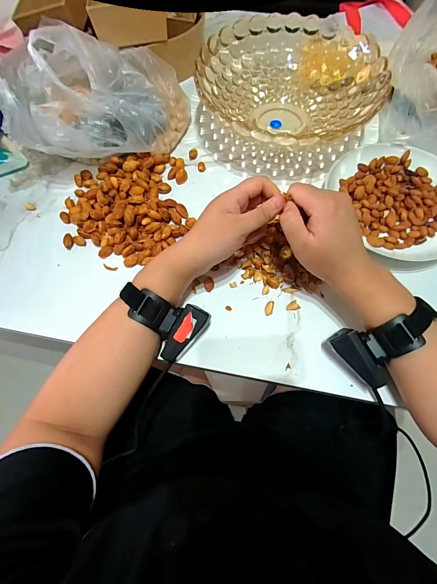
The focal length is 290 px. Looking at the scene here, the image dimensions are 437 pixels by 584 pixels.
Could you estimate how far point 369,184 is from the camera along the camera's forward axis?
439 mm

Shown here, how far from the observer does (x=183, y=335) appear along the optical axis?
336mm

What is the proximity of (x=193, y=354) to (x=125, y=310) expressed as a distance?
10.2 centimetres

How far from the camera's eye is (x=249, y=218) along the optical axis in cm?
32.4

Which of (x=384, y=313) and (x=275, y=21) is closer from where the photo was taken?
(x=384, y=313)

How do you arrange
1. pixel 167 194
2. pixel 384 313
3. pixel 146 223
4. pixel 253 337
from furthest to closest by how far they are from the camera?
pixel 167 194, pixel 146 223, pixel 253 337, pixel 384 313

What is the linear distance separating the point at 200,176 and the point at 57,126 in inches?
8.17

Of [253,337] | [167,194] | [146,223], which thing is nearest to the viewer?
[253,337]

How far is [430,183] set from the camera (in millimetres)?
444

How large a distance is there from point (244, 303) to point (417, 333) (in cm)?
19.5

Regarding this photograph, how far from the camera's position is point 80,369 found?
307mm

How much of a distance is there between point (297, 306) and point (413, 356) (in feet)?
0.45

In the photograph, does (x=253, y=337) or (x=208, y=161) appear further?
(x=208, y=161)

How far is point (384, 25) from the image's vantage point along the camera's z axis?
2.102 ft

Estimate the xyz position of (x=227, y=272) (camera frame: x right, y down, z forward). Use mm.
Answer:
(12, -27, 412)

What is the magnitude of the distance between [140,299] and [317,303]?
229mm

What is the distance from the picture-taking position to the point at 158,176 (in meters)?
0.47

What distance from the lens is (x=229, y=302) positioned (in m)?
0.40

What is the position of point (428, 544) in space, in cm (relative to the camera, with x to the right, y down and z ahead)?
(32.6, 39.0, 45.5)

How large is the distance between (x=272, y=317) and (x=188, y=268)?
134mm

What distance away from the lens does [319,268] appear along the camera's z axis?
0.32 m

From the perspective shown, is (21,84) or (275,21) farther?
(275,21)

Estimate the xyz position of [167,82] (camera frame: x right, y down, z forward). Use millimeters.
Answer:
(-86, -349, 491)
